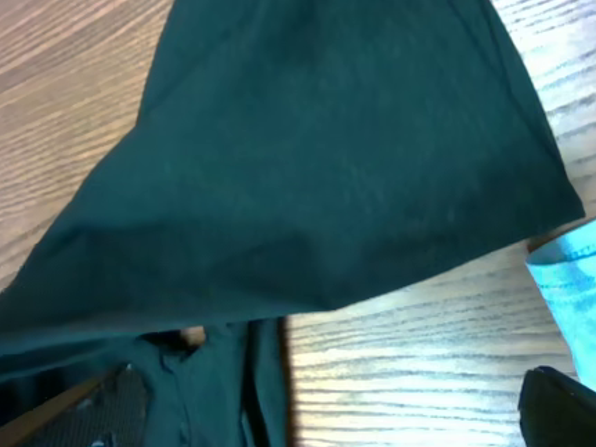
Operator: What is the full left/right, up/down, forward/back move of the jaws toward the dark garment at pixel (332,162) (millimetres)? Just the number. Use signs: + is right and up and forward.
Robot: [+0, +7, +144]
